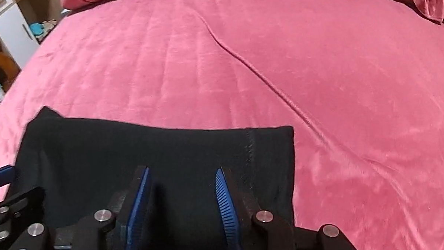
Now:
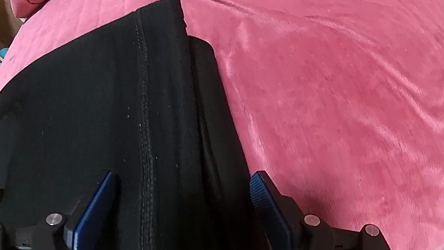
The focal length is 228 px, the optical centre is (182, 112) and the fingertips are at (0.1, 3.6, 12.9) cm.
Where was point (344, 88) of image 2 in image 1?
[374, 239]
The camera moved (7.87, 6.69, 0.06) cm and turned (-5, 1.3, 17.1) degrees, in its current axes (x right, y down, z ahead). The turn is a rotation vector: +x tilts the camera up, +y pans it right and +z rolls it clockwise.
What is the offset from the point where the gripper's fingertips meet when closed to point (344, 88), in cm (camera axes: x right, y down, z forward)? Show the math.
Match in image 1: (374, 239)
Lens distortion: too large to triangulate
Depth ~ 13.8 cm
Right of the camera ~ 12.1 cm
Down from the camera ~ -1.7 cm
From the fingertips = (right, down, depth) - fingertips = (12.1, -1.7, 13.8) - (0.1, 3.6, 12.9) = (12.0, -5.3, 0.9) cm
Would closing now pinch that exact spot? no
